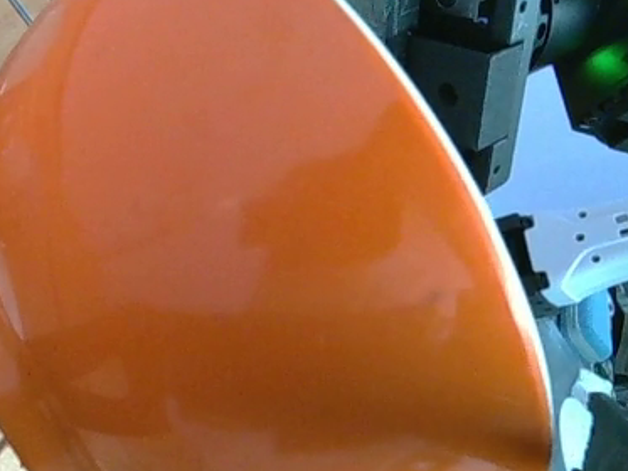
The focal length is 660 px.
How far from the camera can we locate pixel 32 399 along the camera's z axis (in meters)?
0.09

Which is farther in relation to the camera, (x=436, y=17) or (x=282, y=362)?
(x=436, y=17)

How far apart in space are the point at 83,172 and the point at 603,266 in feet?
1.54

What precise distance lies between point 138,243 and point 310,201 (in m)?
0.02

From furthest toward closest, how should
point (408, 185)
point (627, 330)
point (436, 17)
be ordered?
point (627, 330), point (436, 17), point (408, 185)

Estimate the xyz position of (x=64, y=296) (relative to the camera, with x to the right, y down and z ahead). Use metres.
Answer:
(-0.031, 0.008, 0.081)

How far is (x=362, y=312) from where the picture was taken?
0.07 metres

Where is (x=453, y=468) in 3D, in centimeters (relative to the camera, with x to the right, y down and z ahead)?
(1.7, 2.8, 8.3)

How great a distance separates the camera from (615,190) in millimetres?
841

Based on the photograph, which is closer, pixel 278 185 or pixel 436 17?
pixel 278 185

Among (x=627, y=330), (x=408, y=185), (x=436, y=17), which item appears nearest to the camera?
(x=408, y=185)

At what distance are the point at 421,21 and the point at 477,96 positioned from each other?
25 millimetres

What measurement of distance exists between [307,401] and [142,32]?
49 millimetres

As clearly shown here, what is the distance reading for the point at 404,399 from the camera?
7.8 cm

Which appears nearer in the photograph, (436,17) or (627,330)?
(436,17)

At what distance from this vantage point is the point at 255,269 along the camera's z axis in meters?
0.07

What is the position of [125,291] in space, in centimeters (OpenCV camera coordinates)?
(-2.3, 0.7, 7.8)

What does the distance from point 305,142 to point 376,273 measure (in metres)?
0.02

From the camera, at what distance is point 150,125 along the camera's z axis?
7.7cm

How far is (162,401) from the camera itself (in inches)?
3.21

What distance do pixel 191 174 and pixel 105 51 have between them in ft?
0.07

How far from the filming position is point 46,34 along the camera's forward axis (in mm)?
87

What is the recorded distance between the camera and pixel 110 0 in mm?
82
